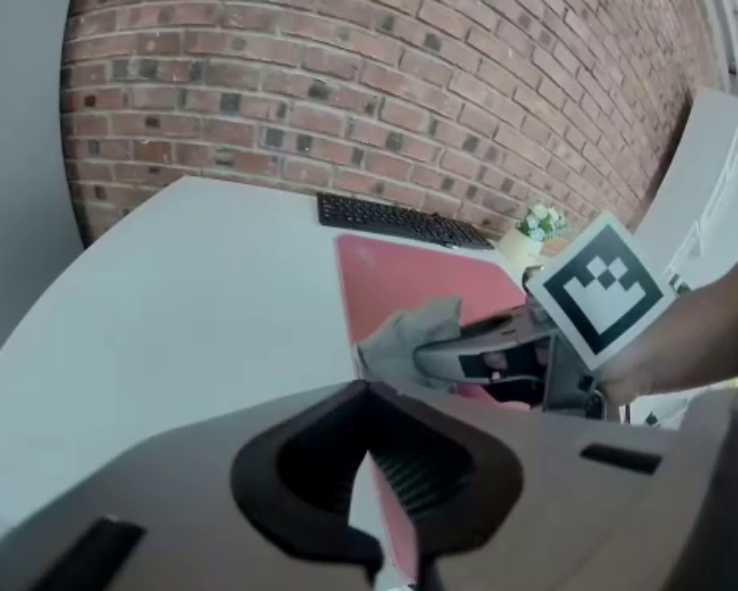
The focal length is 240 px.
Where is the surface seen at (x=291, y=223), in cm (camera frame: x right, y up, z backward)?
(-13.5, 12.4, -38.9)

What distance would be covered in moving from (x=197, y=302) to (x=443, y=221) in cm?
54.9

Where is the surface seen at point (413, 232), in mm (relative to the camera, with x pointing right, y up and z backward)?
(92, 129, -476)

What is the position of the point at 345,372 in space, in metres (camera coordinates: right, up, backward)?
(-0.022, -0.071, -0.217)

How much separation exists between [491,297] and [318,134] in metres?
0.476

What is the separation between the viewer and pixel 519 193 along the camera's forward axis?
0.623 meters

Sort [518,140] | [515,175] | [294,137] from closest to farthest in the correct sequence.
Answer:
[294,137] → [518,140] → [515,175]

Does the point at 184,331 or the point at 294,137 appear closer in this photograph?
the point at 184,331

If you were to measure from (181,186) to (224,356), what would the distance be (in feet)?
1.354

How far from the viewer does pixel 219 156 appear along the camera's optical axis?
1.345 feet

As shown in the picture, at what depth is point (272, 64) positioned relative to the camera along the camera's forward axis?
1.020 ft

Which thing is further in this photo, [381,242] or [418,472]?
[381,242]

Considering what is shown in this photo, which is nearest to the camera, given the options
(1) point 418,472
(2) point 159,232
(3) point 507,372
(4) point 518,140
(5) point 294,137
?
(1) point 418,472

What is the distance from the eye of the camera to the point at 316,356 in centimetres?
22.0

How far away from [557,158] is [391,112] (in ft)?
1.846

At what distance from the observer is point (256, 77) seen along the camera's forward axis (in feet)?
1.053

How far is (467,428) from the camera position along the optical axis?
0.229 ft

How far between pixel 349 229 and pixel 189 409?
37.0 centimetres

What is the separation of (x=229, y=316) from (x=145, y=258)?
0.149 metres

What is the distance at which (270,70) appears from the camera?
0.319 m

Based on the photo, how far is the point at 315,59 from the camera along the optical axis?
1.057 feet

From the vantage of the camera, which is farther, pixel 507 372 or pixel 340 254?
pixel 340 254

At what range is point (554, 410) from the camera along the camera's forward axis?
0.405ft
